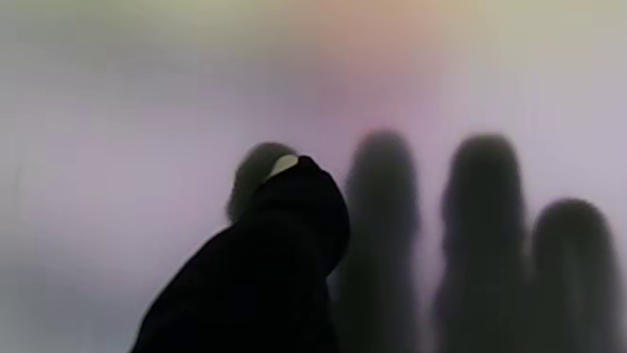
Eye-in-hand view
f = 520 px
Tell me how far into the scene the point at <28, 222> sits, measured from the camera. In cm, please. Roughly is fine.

11 centimetres

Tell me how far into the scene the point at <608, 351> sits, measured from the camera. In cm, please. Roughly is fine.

10 centimetres

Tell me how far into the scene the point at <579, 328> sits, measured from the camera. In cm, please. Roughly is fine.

10 centimetres

